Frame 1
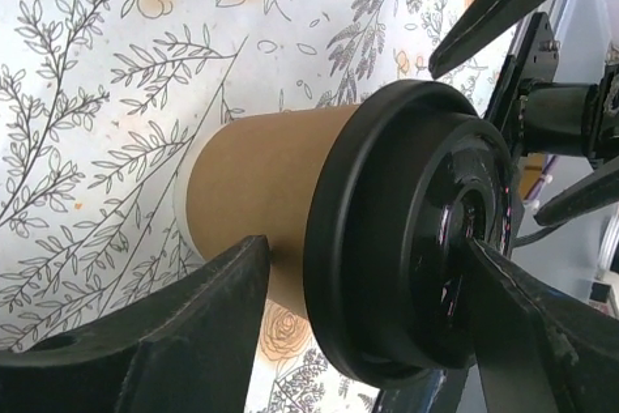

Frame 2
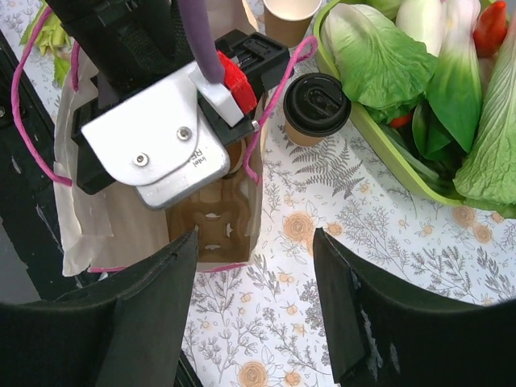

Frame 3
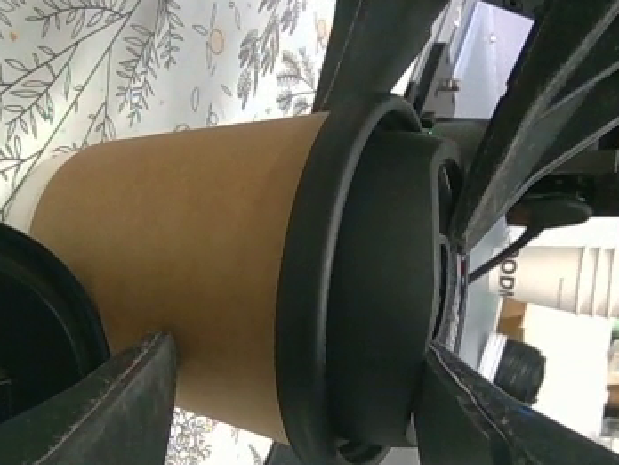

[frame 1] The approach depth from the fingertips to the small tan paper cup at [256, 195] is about 18 mm.
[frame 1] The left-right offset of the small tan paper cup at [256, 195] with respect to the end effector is 34 mm left.
